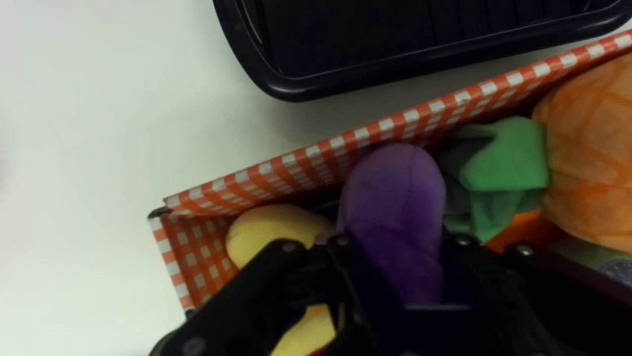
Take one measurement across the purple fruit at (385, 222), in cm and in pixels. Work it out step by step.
Actual size ≈ 4.0 cm
Opposite edges: (337, 222), (442, 224)
Size in pixels = sqrt((442 - 337)^2 + (224 - 222)^2) = 105 px
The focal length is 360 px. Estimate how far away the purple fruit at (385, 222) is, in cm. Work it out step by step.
Distance from the camera = focal length * actual size / size in pixels = 360 * 4.0 / 105 = 13.7 cm
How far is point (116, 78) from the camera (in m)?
0.256
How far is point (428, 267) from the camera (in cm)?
12.5
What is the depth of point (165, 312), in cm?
26.5
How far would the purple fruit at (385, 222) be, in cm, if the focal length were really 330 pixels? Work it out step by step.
Distance from the camera = focal length * actual size / size in pixels = 330 * 4.0 / 105 = 12.6 cm
